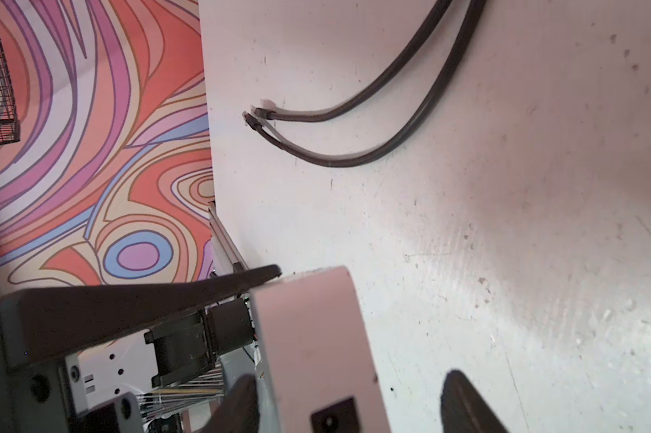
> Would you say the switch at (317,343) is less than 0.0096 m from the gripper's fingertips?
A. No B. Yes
A
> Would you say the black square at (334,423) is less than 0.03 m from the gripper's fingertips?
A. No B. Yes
B
